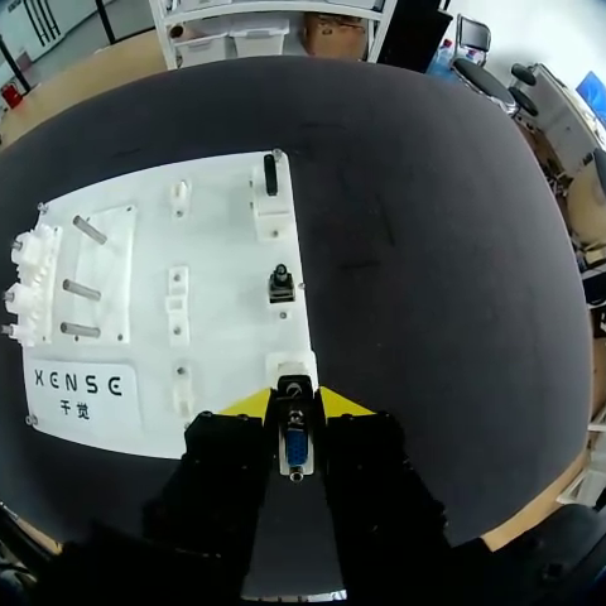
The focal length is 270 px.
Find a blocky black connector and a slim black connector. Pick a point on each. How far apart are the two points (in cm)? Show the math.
Blocky black connector: at (282, 282), depth: about 17.2 cm
Slim black connector: at (272, 176), depth: about 16.7 cm
Gap across the image: about 7.2 cm
Depth gap = 17.2 - 16.7 = 0.5 cm
Straight-line distance = sqrt(gap across the image^2 + depth gap^2) = sqrt(7.2^2 + 0.5^2) = 7.2 cm
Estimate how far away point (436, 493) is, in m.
0.176
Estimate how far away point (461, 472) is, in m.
0.182
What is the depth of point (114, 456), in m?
0.151
